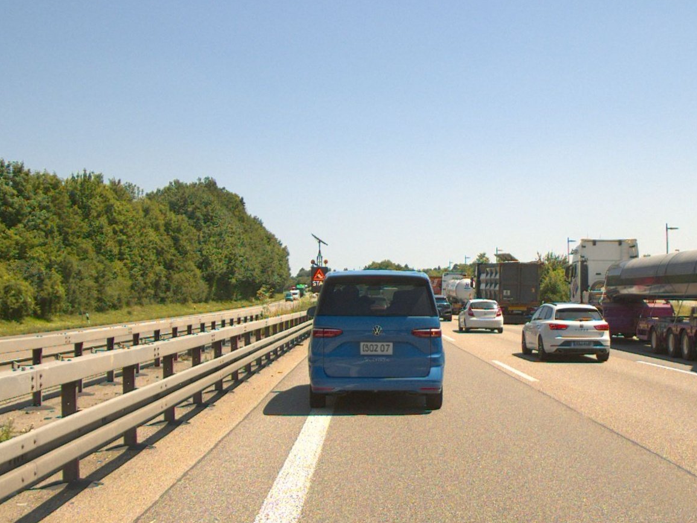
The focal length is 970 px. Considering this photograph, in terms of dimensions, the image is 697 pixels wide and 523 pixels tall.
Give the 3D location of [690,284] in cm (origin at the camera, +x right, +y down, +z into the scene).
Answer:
(934, 59, 2623)

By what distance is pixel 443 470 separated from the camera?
8566mm

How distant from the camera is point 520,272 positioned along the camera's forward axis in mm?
59118

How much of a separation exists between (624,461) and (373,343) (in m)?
4.53

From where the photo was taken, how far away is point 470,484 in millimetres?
7918

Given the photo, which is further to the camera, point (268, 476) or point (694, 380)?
point (694, 380)

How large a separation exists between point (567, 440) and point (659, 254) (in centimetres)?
2206

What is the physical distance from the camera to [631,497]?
7.34 meters

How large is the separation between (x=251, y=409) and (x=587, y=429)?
4667mm

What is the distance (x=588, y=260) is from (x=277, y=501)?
112 ft

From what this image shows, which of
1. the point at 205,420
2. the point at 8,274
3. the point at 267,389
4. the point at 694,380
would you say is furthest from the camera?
the point at 8,274

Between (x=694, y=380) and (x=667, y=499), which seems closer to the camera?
(x=667, y=499)

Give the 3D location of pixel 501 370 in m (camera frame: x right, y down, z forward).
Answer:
(3.25, 2.21, 20.60)

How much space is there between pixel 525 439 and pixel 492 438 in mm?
375

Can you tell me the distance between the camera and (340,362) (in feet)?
41.8

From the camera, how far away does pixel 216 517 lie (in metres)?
6.84

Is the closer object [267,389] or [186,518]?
[186,518]

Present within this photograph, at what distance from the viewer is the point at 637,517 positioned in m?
6.84

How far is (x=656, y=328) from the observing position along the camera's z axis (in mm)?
28151

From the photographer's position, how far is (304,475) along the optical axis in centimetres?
840

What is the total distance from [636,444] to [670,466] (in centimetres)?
141

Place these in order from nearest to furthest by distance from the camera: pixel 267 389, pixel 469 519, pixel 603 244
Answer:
1. pixel 469 519
2. pixel 267 389
3. pixel 603 244

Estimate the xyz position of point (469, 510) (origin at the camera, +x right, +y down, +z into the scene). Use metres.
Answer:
(0.87, 1.72, 6.97)
